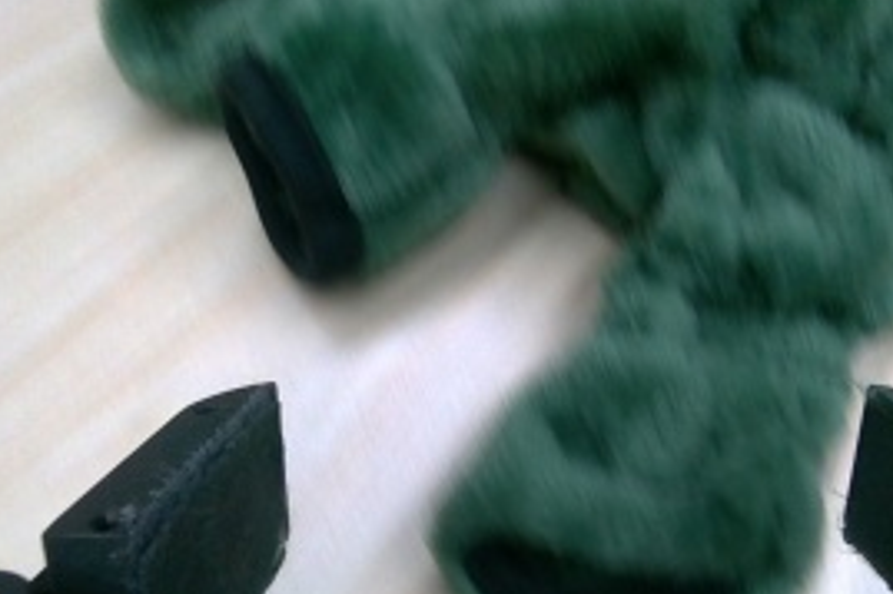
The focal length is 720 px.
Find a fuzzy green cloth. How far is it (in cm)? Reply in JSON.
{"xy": [811, 131], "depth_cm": 14.8}
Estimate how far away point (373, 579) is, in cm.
14.1
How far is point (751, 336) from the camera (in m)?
0.143
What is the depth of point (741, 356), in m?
0.141
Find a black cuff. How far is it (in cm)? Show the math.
Location: (310, 220)
Edges: (234, 60), (336, 276)
Span in pixels = √((336 - 234)² + (276 - 60)²) = 239 px
Physical span ≈ 4.7 cm
Depth = focal length · physical span / span in pixels = 720 · 4.7 / 239 = 14.2 cm
